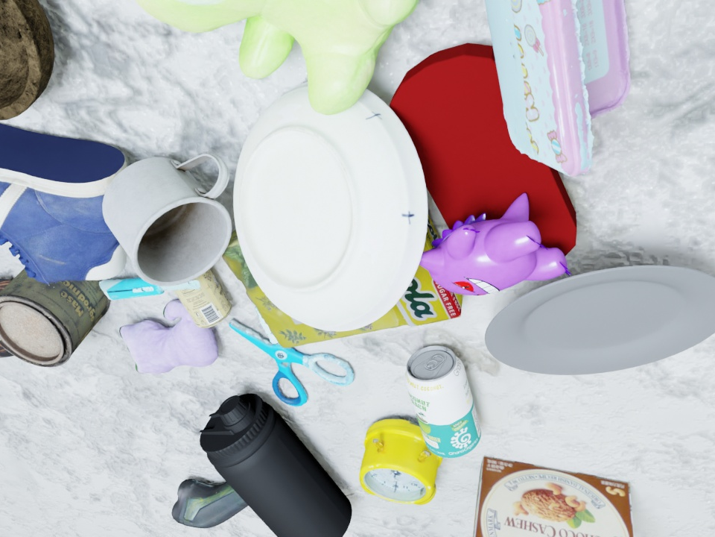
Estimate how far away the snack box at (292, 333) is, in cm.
57.4
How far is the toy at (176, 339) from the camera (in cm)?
68.6
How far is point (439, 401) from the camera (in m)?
0.602
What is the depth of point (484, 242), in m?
0.441
